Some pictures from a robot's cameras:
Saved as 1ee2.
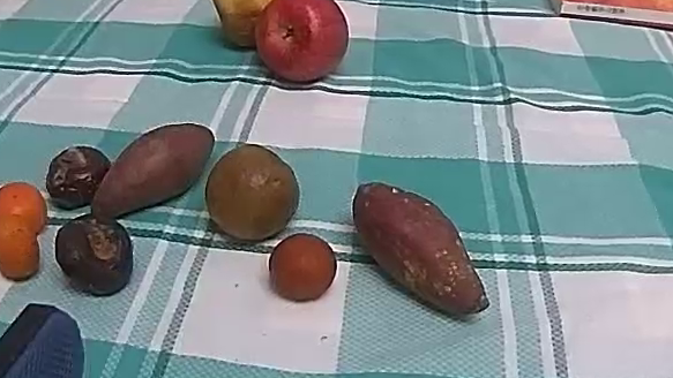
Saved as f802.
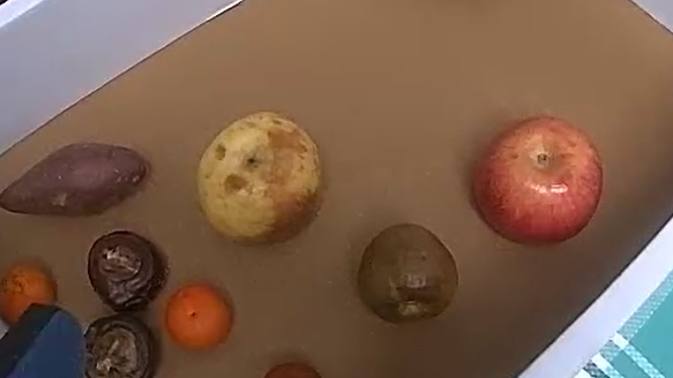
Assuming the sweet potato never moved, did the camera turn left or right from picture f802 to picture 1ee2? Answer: Left
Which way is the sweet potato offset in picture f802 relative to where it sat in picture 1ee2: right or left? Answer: Left
